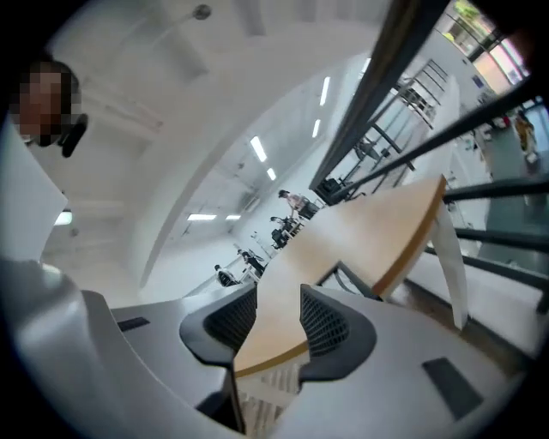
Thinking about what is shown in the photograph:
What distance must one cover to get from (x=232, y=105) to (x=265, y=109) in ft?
1.503

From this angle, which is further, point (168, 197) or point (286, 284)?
point (168, 197)

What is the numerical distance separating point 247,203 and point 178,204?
4782 millimetres

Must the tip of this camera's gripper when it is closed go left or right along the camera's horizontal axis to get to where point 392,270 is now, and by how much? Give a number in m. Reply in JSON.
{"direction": "right", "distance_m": 0.190}

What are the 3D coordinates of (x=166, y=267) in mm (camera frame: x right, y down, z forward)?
(-3026, 1250, 2789)

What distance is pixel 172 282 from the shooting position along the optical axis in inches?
103.63

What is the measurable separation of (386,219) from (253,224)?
6.267 m

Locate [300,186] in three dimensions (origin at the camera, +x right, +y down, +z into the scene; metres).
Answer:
(1.065, -1.632, 5.903)

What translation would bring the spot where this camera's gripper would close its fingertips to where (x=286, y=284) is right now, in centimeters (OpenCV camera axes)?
(4.5, 21.0, 40.3)

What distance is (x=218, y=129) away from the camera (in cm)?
140.1

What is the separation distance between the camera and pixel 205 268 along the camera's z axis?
3938 millimetres

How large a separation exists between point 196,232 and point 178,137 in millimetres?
4042

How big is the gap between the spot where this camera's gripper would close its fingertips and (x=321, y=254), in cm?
40.9

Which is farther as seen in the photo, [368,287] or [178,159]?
[178,159]

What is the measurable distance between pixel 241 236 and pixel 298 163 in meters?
4.620

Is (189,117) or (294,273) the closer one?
(294,273)

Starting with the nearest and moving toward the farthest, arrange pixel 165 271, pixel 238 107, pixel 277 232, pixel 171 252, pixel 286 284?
pixel 286 284 < pixel 238 107 < pixel 165 271 < pixel 171 252 < pixel 277 232

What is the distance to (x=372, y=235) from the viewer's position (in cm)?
27.2

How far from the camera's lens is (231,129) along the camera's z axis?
139.5 cm

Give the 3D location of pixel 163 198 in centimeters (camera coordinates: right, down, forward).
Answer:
(-167.2, -33.4, 151.9)

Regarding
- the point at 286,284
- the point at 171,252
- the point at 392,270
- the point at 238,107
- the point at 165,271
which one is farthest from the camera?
the point at 171,252

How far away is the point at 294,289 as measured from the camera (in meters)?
0.418

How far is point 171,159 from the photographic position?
146.8 cm

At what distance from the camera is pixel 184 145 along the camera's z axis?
1.440 metres

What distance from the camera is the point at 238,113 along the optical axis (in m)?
1.374

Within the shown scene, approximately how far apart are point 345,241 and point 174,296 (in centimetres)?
382.0

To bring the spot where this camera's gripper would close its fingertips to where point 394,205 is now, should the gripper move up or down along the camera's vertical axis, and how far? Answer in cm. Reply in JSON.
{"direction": "up", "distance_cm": 9.4}
